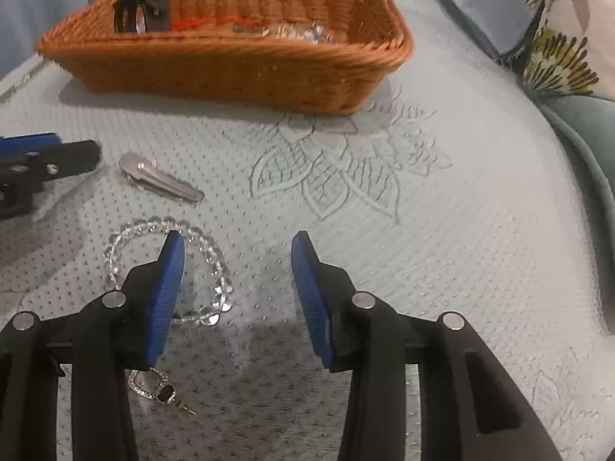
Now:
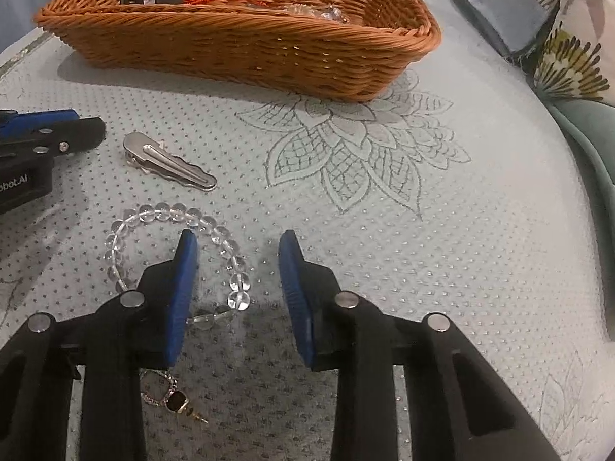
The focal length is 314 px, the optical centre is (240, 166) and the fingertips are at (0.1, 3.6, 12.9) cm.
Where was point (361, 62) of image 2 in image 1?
[337, 78]
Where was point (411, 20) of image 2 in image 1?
[387, 33]
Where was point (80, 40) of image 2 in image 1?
[78, 68]
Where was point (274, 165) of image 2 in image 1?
[257, 178]
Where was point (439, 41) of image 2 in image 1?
[411, 52]
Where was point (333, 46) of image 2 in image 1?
[309, 65]
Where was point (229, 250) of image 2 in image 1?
[214, 256]
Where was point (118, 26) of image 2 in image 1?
[112, 55]
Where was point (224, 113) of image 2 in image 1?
[212, 132]
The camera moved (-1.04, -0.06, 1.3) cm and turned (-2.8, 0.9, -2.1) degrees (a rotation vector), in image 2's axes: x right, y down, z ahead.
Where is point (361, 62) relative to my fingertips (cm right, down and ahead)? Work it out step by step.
Same point in image 1: (337, 78)
Lens distortion: too large to triangulate
Depth by eye ≈ 15.0 cm
Right of the camera ≈ 6.4 cm
Down from the camera ≈ -5.5 cm
From the fingertips = (right, down, depth) − fingertips = (6.4, -5.5, 15.0) − (0.1, 3.6, 12.9) = (6.3, -9.1, 2.1) cm
Between the fingers? no
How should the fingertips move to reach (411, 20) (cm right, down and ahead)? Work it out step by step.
Same point in image 1: (387, 33)
Lens distortion: too large to triangulate
Depth by eye ≈ 16.2 cm
Right of the camera ≈ 10.9 cm
Down from the camera ≈ -9.3 cm
From the fingertips = (right, down, depth) − fingertips = (10.9, -9.3, 16.2) − (0.1, 3.6, 12.9) = (10.8, -12.9, 3.3) cm
Between the fingers? no
